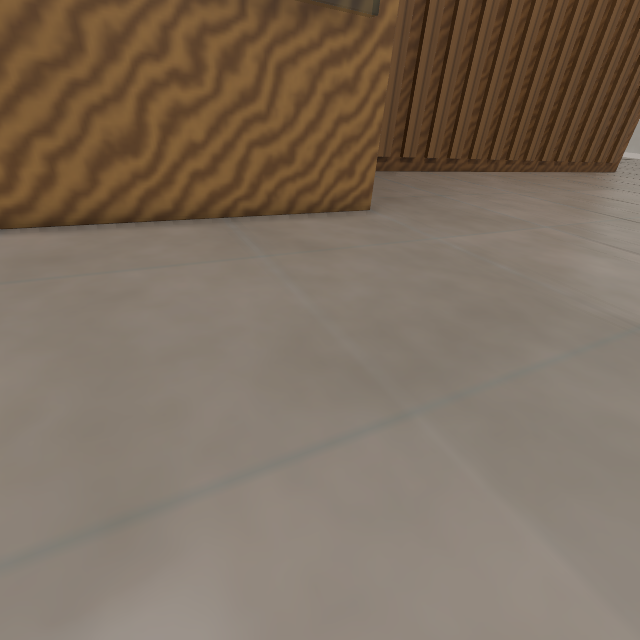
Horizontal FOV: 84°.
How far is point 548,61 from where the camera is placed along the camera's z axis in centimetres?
137.0

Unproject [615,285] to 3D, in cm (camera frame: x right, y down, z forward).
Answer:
(38.3, -4.5, 45.9)

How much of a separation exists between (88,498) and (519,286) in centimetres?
45.9

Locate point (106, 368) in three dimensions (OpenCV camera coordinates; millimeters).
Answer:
(-149, 34, 248)

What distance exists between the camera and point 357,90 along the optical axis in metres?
0.60

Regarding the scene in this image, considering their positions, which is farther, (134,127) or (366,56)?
(366,56)

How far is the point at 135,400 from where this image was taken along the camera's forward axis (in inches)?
8.80

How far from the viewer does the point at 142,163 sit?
51.1 centimetres

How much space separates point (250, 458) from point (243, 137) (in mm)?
518

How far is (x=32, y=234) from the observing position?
1.531ft

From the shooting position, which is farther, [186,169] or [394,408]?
[186,169]

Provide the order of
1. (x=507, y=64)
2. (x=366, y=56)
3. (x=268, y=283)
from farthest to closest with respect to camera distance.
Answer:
(x=507, y=64)
(x=366, y=56)
(x=268, y=283)

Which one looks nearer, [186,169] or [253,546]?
[253,546]

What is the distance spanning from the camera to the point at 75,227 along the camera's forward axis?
0.50 m

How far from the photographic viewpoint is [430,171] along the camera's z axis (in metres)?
1.39

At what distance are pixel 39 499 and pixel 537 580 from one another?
22.5 centimetres

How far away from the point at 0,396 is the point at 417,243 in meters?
0.51

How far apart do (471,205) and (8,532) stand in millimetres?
936

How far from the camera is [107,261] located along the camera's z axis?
408 mm

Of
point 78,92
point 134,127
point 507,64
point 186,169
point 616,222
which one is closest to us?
point 78,92

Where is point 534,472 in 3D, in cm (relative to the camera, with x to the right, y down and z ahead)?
(12.0, 8.5, 19.8)

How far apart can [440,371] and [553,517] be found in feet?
0.38

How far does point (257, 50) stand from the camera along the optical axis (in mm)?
509
